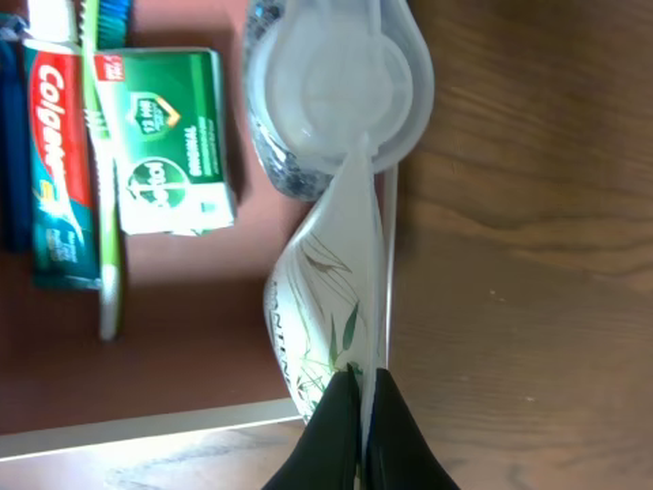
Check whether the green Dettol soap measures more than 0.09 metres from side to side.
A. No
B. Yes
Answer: A.
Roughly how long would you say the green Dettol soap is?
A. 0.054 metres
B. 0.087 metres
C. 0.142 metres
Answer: B.
